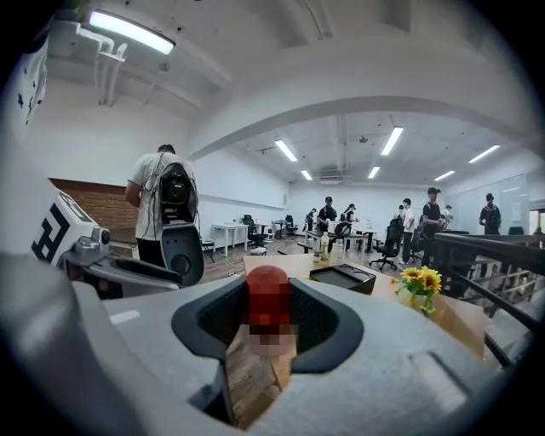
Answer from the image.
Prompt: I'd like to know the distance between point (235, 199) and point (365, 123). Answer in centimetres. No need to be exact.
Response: It's about 426 centimetres.

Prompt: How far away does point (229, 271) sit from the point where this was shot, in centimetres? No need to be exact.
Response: About 223 centimetres from the camera.

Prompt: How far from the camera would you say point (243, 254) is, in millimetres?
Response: Looks like 3278 millimetres.

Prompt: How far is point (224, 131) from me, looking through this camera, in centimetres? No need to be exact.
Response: 162 centimetres.

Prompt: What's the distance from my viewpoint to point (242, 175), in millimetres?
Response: Roughly 3979 millimetres from the viewpoint.

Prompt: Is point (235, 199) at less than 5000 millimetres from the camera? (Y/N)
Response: Y

